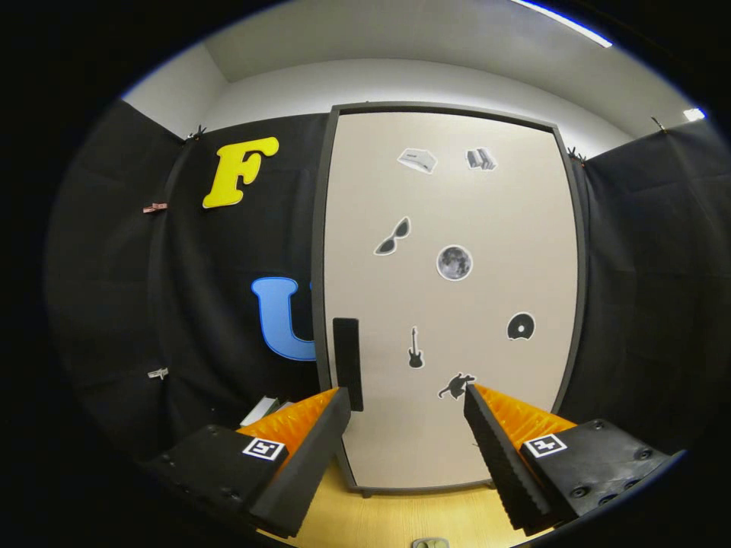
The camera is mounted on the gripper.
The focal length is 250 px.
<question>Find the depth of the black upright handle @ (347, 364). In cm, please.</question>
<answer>Looks like 29.2 cm.</answer>
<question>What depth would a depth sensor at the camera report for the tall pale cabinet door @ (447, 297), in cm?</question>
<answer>It's roughly 28.3 cm from the lens.</answer>
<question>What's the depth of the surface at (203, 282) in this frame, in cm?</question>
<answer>About 85.3 cm.</answer>
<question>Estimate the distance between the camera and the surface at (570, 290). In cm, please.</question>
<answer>25.8 cm, roughly.</answer>
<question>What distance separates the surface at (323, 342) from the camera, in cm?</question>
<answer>30.1 cm, roughly.</answer>
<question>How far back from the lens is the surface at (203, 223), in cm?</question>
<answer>About 87.2 cm from the camera.</answer>
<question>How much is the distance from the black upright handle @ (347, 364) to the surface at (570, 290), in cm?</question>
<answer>~32.4 cm</answer>
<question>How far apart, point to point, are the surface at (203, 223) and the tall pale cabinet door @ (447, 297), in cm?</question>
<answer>Roughly 102.3 cm.</answer>
